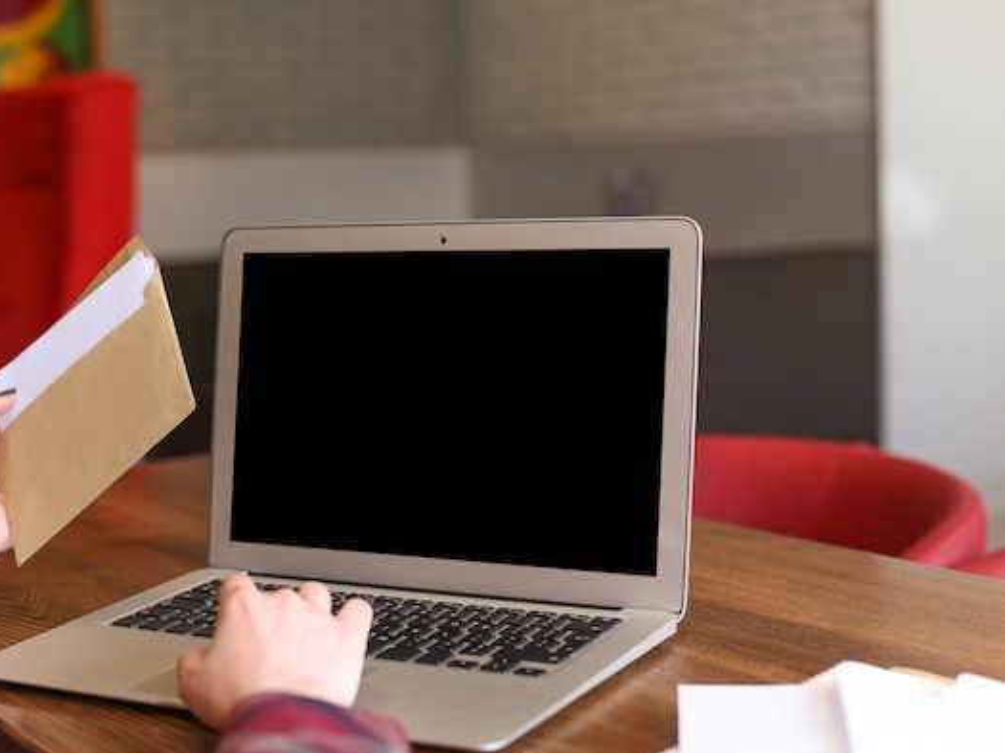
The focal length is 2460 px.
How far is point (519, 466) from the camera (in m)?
1.44
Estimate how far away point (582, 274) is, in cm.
142.7
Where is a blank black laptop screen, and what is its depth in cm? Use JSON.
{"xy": [454, 403], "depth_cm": 146.3}
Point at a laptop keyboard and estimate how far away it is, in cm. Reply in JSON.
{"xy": [416, 631], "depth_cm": 137.7}
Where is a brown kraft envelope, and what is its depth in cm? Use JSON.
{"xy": [94, 416], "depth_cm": 137.4}
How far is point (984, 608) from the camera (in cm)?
141.5
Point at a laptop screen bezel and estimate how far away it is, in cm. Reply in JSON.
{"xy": [460, 570], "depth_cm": 144.9}
